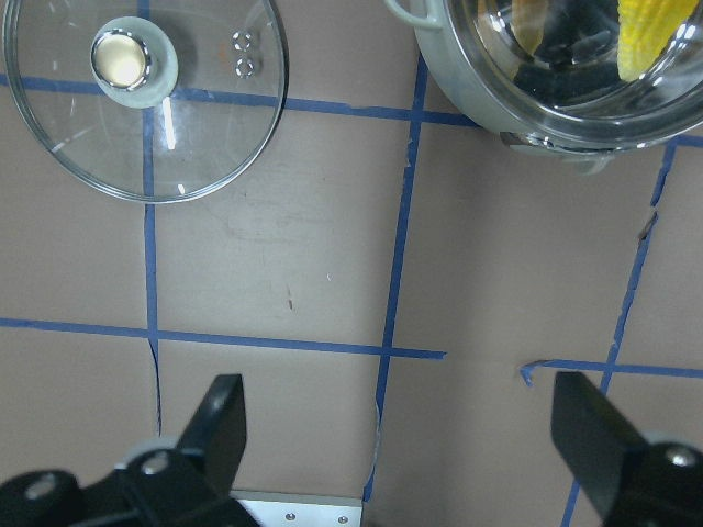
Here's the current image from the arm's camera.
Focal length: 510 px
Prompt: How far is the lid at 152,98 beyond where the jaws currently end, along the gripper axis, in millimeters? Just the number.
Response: 286

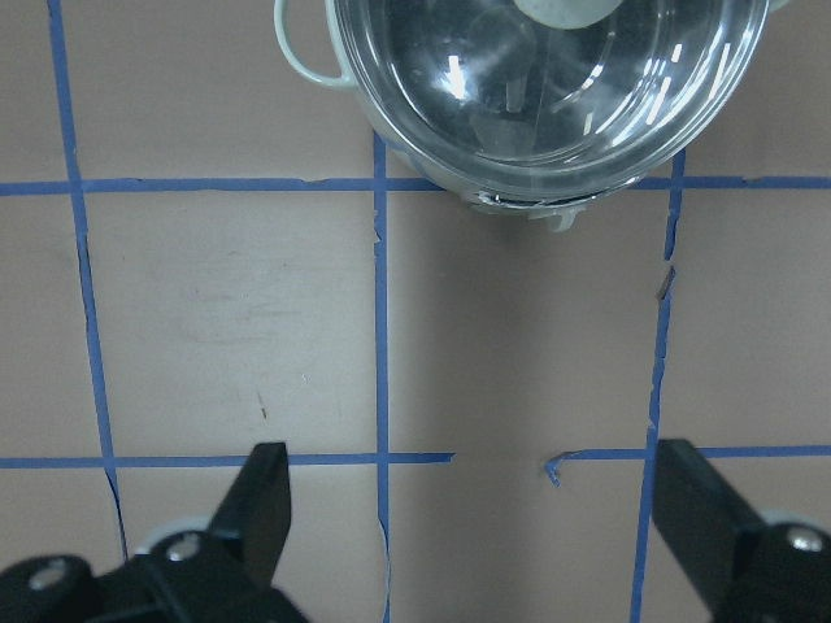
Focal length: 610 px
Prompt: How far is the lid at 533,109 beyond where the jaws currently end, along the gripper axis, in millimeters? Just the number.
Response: 303

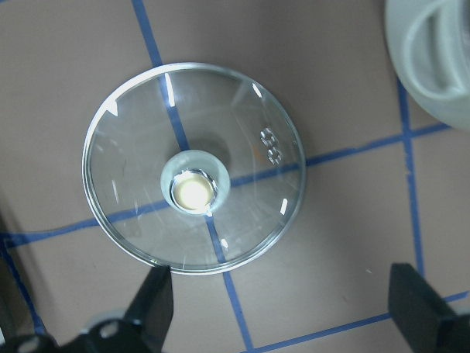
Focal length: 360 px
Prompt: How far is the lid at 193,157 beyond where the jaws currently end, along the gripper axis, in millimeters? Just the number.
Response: 201

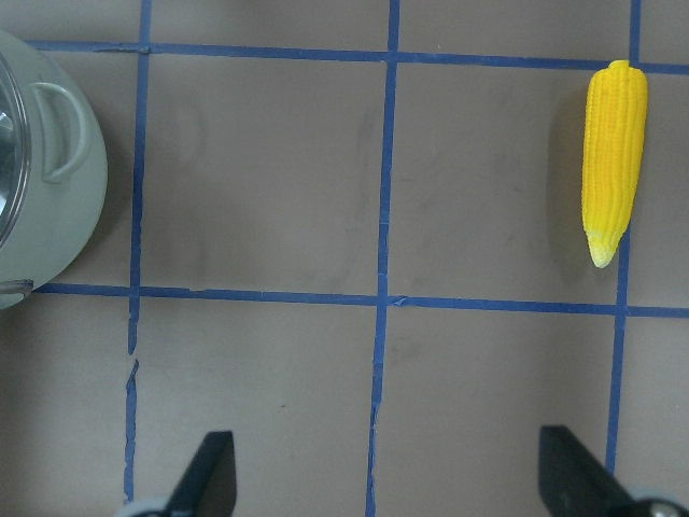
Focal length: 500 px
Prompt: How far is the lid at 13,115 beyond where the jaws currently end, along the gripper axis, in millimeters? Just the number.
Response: 202

